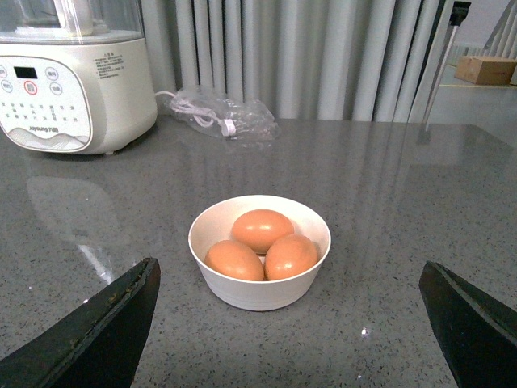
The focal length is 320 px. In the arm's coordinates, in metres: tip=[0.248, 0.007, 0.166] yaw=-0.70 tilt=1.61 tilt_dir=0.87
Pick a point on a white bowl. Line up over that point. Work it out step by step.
White bowl: at (258, 297)
Going straight down, the gripper lands: below the image
Gap right in the image ≈ -0.010 m
Gap up in the image ≈ 0.099 m
Image right, in the arm's axes = (cos(yaw), sin(yaw)) = (cos(-0.70), sin(-0.70)) = (0.765, -0.644)
Image up, in the arm's axes = (-sin(yaw), cos(yaw)) = (0.644, 0.765)
Move = gap right × image right + gap up × image up = -0.010 × (0.765, -0.644) + 0.099 × (0.644, 0.765) = (0.056, 0.082) m
Target = tip + move = (0.248, 0.007) + (0.056, 0.082) = (0.304, 0.089) m
Length of the move = √(0.056² + 0.082²) = 0.099 m
Lined up before moving (within 0.02 m)? 0.099 ≥ 0.02, so no
